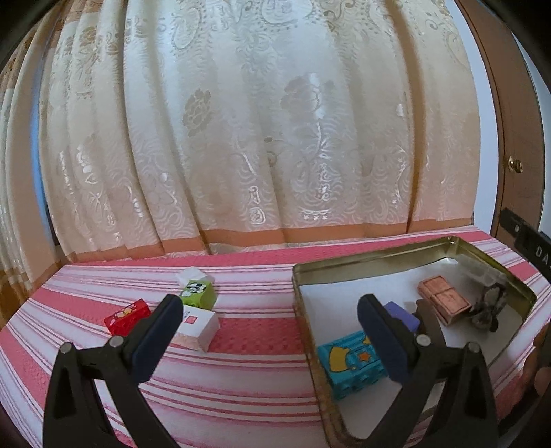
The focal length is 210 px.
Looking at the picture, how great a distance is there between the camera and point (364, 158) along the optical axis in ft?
1.114

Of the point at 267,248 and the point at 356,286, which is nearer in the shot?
the point at 356,286

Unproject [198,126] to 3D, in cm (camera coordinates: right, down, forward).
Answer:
(-12.2, -18.7, 31.2)

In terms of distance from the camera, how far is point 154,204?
0.336 meters

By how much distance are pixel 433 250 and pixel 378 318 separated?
0.274m

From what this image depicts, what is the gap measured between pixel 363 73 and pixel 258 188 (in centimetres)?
29.3

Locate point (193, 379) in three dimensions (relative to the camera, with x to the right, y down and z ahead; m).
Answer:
(-0.072, 0.135, 0.155)

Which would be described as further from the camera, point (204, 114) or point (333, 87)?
point (204, 114)

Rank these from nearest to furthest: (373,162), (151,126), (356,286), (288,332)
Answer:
(288,332) → (356,286) → (151,126) → (373,162)

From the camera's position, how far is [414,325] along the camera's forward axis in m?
0.134

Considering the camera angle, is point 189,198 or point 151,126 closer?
point 151,126

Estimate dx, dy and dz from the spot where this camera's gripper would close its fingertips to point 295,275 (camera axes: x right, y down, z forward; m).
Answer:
(0.030, 0.010, 0.105)

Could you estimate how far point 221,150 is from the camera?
315 millimetres

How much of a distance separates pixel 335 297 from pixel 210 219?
0.266 meters

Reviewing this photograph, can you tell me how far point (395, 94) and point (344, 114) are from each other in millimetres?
117

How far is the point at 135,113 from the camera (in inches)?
10.18

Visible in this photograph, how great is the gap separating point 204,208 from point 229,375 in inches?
11.61

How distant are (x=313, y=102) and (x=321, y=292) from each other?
28.2cm

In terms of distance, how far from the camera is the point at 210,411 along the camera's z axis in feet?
0.407

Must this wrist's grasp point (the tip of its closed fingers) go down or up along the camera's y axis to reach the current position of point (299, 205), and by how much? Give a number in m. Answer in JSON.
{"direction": "up", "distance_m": 0.087}

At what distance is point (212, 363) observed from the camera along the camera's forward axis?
0.175 m

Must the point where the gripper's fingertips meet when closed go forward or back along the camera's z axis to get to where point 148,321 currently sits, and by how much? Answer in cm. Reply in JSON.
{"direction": "back", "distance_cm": 5.5}

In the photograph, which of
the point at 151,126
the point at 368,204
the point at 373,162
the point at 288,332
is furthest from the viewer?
the point at 368,204

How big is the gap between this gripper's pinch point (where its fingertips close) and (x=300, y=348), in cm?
9.9

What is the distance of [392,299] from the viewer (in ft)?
0.715

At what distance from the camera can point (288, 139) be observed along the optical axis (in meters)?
0.318

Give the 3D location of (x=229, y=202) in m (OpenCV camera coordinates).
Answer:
(-0.069, -0.058, 0.360)
